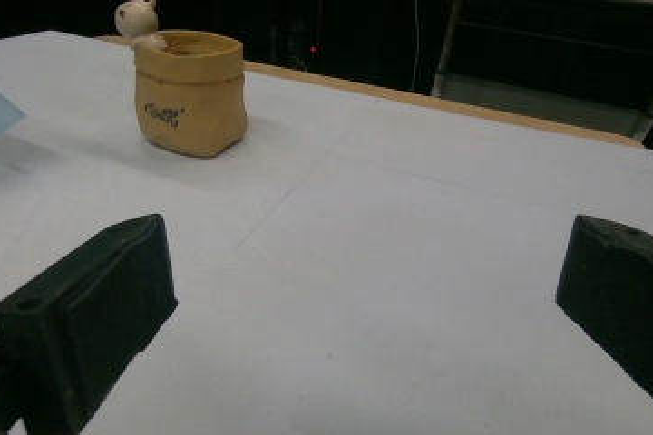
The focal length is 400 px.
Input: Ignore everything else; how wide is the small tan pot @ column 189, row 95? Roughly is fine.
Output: 8cm, roughly.
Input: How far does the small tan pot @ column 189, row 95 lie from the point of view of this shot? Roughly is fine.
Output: Around 27cm.
